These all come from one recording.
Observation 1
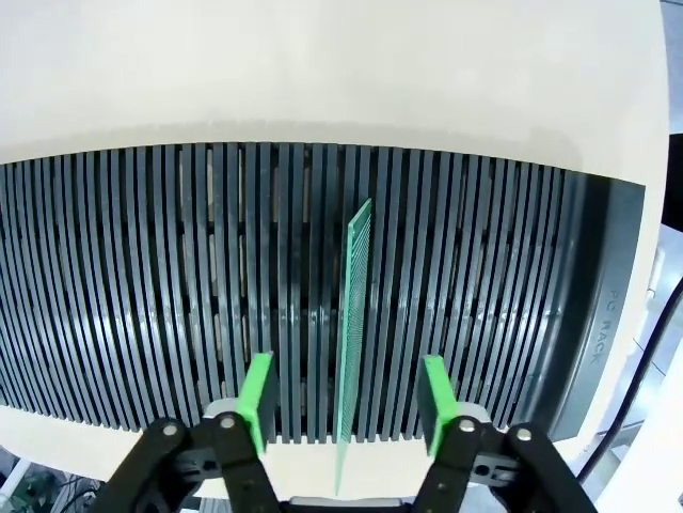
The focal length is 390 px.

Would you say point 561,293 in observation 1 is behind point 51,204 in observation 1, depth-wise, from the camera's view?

yes

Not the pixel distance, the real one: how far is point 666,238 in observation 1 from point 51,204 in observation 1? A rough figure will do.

73 inches

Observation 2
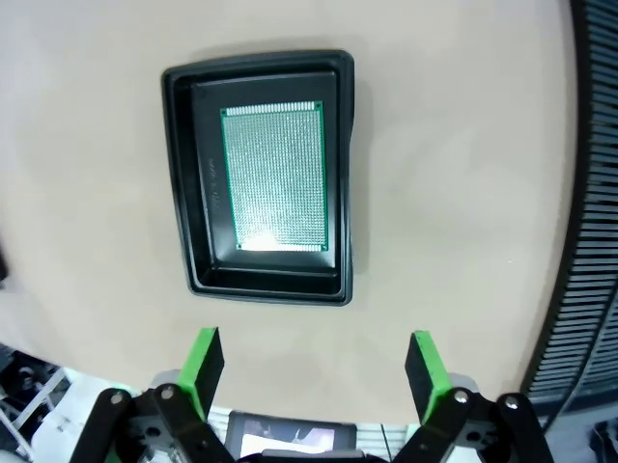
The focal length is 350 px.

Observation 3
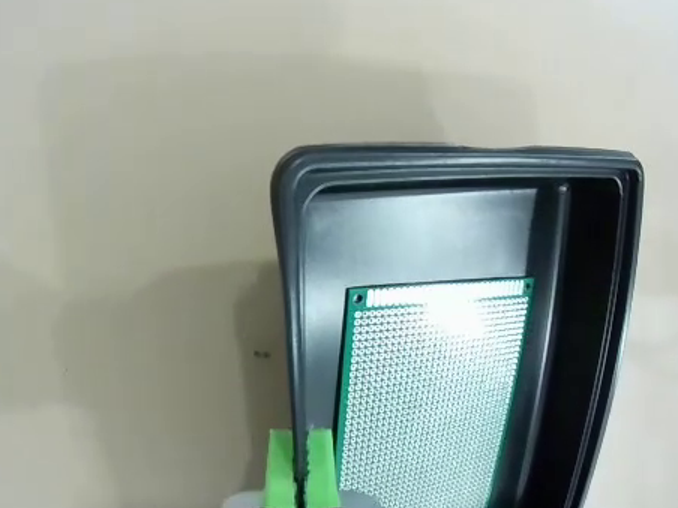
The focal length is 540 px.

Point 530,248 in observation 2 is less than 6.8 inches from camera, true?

no

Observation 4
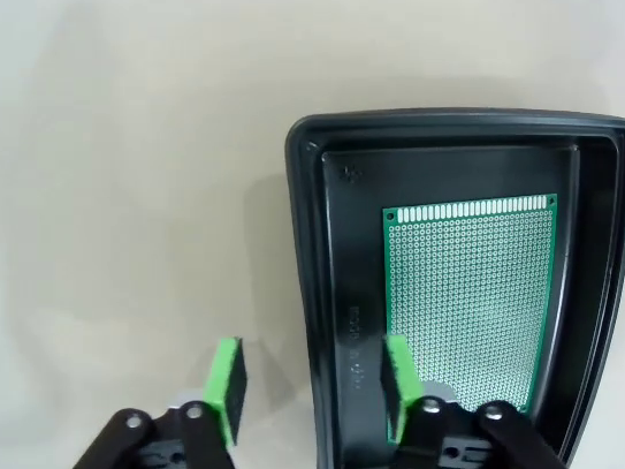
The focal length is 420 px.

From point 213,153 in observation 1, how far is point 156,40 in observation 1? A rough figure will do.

3 inches

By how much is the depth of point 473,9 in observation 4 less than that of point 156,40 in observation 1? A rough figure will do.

1 inch

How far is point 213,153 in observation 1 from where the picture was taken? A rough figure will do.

7 inches

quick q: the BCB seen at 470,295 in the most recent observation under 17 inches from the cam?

yes

